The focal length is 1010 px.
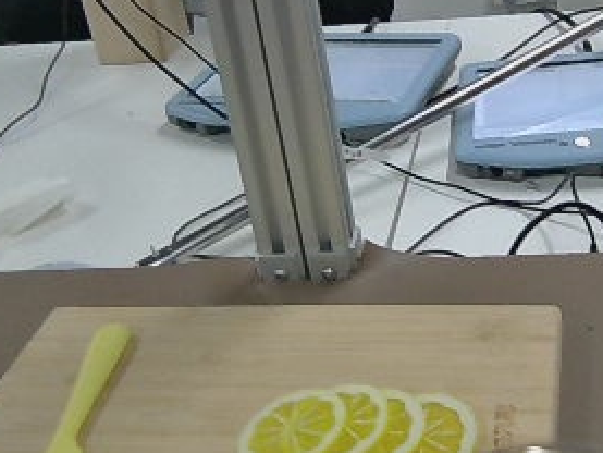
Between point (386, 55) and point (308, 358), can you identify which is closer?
point (308, 358)

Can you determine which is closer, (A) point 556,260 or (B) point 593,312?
(B) point 593,312

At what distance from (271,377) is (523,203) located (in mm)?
391

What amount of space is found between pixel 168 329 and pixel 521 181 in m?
0.41

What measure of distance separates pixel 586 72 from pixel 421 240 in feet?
0.99

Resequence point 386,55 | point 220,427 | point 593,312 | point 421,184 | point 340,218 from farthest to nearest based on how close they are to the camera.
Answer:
point 386,55 > point 421,184 > point 340,218 > point 593,312 > point 220,427

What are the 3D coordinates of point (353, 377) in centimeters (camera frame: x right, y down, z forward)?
(3.0, 8.4, 57.9)

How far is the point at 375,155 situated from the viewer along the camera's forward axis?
3.379 ft

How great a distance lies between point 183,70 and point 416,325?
77.7 centimetres

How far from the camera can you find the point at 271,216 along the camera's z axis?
0.66 m

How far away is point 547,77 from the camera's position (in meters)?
1.05

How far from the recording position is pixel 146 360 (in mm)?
630

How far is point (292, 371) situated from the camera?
595 mm

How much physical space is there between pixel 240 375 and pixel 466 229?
35.0 centimetres

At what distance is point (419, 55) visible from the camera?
1147mm

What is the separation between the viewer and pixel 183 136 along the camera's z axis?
114.8 cm

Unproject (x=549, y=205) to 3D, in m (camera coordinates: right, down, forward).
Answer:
(0.222, -0.017, 0.891)

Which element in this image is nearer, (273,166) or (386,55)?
(273,166)

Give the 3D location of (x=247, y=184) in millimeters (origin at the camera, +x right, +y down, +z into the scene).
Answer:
(-34, -27, 653)

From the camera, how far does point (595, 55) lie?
106.5 cm

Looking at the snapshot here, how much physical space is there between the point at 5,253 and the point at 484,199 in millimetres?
445

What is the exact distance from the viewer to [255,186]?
0.65 meters

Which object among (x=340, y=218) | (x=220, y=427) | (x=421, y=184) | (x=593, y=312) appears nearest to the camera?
(x=220, y=427)
